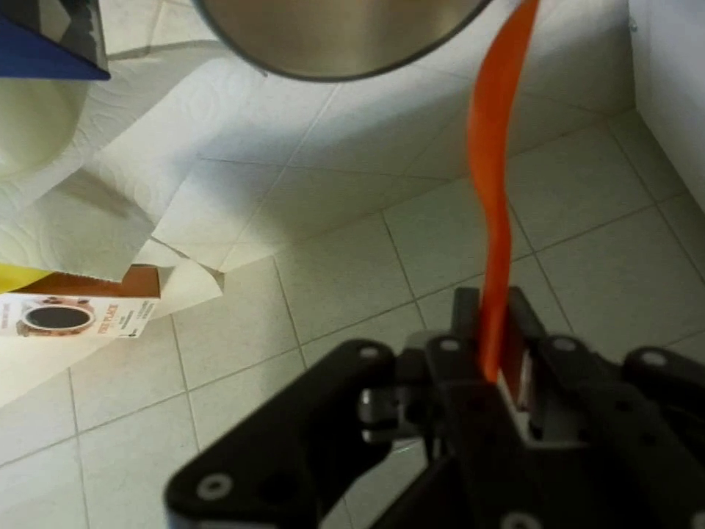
<question>Point (598,65) — depth in centimetres?</question>
<answer>~39.2 cm</answer>
<question>Point (344,148) — depth in centimetres?</question>
<answer>~39.4 cm</answer>
<question>Point (540,389) — depth in centimetres?</question>
<answer>~12.4 cm</answer>
<question>Point (386,45) — depth in centimetres?</question>
<answer>~19.1 cm</answer>
<question>Point (346,239) — depth in centimetres?</question>
<answer>~49.7 cm</answer>
<question>Point (315,354) — depth in centimetres?</question>
<answer>~47.0 cm</answer>
<question>How far does point (247,225) lie from the point of view of this shot in centimetres?</question>
<answer>~45.2 cm</answer>
